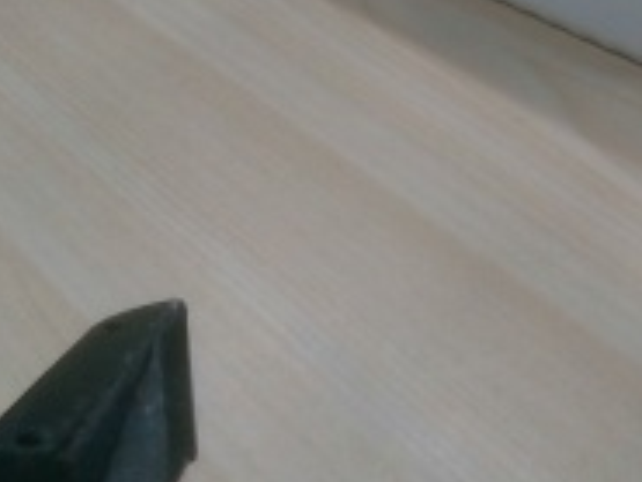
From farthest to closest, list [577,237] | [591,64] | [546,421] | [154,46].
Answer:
[154,46], [591,64], [577,237], [546,421]

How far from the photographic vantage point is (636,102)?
21.7cm

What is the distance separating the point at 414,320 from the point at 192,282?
0.056 m

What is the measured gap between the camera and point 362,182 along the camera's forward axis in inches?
8.15

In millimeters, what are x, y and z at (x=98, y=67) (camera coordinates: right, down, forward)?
(-70, -55, 250)

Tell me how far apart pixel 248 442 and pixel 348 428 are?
0.022 metres

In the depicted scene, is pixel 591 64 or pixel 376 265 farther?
pixel 591 64

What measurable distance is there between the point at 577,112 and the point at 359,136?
0.209 ft

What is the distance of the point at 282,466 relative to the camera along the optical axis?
0.512 feet

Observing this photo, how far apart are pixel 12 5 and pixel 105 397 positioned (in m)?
0.240

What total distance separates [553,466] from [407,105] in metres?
0.117

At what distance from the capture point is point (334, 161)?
0.213m

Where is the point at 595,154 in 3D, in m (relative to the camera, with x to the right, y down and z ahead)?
(0.076, -0.024, 0.205)

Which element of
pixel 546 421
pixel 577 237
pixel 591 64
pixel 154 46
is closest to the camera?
pixel 546 421

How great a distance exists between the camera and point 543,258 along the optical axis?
184 mm

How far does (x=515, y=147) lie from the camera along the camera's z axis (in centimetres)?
21.0

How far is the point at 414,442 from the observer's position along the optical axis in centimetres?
15.6

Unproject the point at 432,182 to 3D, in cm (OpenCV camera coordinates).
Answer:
(3.0, -1.6, 20.5)

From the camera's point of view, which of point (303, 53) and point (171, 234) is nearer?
point (171, 234)

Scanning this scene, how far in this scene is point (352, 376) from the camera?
6.62 inches

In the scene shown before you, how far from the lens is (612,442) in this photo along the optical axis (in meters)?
0.151

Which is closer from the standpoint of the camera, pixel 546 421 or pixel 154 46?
pixel 546 421
